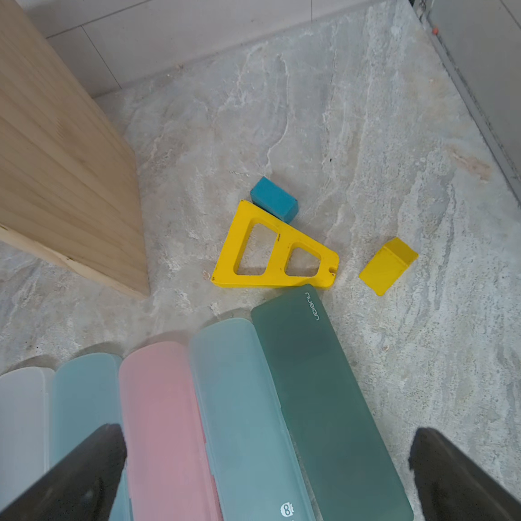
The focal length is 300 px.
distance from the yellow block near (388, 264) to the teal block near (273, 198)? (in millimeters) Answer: 136
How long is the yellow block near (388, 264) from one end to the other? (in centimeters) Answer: 5.4
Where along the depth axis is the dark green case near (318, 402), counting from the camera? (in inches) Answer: 10.8
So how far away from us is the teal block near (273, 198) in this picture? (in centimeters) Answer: 33.4
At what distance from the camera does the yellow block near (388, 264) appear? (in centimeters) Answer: 30.0
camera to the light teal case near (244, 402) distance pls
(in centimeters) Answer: 28.8
